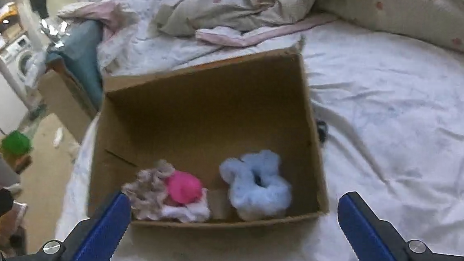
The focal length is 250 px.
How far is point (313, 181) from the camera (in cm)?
31.0
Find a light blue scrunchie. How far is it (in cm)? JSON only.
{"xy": [257, 185], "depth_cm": 29.6}
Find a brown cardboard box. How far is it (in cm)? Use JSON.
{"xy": [206, 101], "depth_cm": 37.4}
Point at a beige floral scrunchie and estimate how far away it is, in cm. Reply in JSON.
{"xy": [147, 191], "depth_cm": 31.6}
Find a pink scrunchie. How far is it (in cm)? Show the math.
Location: (183, 187)
Endpoints: (171, 175), (197, 202)
Size in pixels = sqrt((197 - 171)**2 + (202 - 175)**2) = 37 px
Physical size ~ 5.0 cm
Depth = focal length * physical size / size in pixels = 250 * 5.0 / 37 = 33.8 cm
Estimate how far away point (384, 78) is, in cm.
42.1
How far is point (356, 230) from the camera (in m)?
0.085
